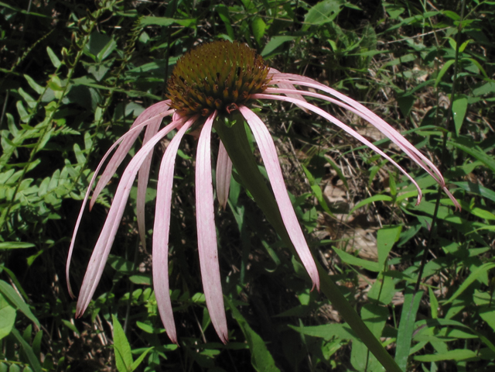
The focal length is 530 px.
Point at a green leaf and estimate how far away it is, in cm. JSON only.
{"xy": [407, 325], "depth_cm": 22.9}
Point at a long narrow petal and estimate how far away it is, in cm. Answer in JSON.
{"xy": [208, 232], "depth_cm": 13.7}
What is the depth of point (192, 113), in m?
0.188
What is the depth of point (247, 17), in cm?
31.6
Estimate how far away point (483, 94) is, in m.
0.295
